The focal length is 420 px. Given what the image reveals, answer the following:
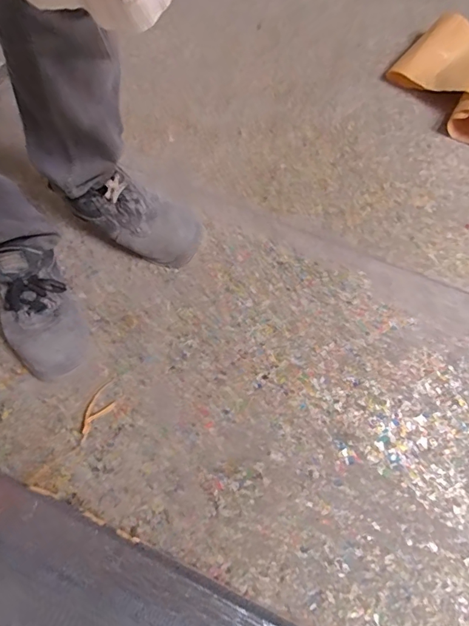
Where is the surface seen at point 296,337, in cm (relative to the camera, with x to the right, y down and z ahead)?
(10.3, 4.1, 68.7)

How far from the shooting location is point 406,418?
62.7 cm

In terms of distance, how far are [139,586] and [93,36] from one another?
0.640 meters

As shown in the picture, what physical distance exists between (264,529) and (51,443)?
1.085 feet

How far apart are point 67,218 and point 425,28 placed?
966 mm

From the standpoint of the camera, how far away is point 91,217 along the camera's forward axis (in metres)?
0.707

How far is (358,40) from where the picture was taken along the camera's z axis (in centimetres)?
102.2

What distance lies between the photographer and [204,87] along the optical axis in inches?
37.32

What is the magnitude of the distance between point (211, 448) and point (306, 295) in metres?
0.298

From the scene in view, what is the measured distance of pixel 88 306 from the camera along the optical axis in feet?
2.363

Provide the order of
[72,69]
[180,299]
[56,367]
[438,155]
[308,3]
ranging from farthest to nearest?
[308,3] > [438,155] > [180,299] > [56,367] > [72,69]

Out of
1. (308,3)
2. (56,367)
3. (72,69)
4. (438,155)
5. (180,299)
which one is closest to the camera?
(72,69)

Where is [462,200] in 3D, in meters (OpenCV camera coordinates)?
(0.450, -0.222, 0.809)

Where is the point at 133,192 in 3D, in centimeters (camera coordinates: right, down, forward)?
(-16.9, -20.1, 70.5)

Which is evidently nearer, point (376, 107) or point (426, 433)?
point (426, 433)

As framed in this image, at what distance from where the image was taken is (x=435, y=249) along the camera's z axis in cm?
75.8

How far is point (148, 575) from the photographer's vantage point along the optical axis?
0.510m

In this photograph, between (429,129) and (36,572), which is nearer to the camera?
(36,572)

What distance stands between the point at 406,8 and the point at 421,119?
1.462ft

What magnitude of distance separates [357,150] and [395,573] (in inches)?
29.39

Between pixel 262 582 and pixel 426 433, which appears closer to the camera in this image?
pixel 262 582

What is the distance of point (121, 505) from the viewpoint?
584 millimetres

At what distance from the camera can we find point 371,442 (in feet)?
2.010
